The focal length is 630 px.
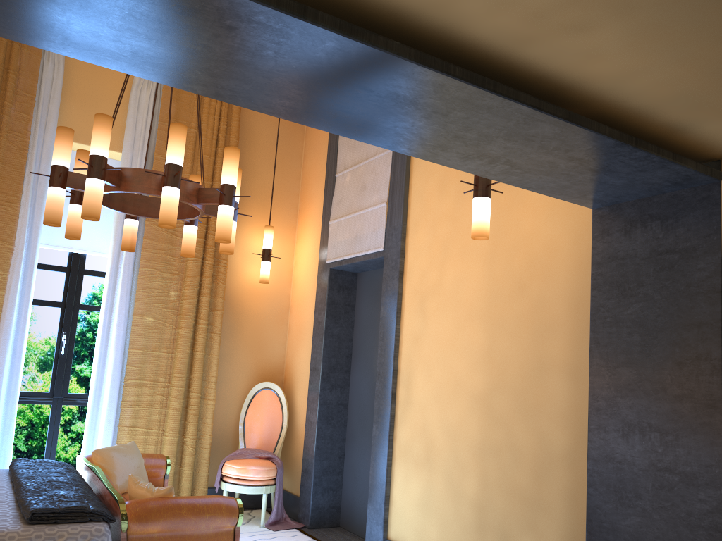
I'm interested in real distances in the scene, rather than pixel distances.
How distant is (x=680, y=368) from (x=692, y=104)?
1.01 meters

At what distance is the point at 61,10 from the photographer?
58.9 inches

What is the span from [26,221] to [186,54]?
3.75 metres

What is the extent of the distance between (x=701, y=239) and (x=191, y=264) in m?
4.05

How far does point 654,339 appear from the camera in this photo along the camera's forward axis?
2504 mm

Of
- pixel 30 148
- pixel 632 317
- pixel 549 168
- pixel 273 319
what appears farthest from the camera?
pixel 273 319

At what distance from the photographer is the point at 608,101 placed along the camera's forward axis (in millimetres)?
1966

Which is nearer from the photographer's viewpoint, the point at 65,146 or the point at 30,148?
the point at 65,146

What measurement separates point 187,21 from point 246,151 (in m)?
4.53

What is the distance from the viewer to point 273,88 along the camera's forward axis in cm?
184

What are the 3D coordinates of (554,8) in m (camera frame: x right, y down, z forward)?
(0.46, -0.66, 1.50)

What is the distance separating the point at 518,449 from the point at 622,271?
1179 mm

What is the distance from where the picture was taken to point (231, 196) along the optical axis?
343 cm

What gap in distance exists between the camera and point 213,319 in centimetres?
548

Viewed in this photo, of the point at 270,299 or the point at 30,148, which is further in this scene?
the point at 270,299

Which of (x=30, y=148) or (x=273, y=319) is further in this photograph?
(x=273, y=319)

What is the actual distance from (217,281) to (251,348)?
73 centimetres

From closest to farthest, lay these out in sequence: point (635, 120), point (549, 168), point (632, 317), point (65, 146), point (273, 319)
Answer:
point (635, 120) → point (549, 168) → point (632, 317) → point (65, 146) → point (273, 319)

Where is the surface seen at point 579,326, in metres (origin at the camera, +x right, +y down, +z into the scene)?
(1.08, 0.21, 3.10)

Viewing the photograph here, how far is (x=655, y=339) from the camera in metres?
2.50

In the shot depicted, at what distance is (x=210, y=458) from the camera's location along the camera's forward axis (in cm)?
553

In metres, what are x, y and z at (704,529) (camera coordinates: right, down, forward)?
(1.23, 0.88, 2.24)

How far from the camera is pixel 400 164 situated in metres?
4.63
